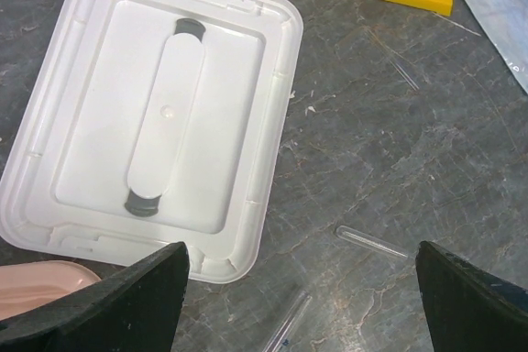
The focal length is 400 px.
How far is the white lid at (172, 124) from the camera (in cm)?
35.4
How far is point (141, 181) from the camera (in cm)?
35.8
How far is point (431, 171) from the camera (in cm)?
43.1
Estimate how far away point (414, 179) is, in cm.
42.4
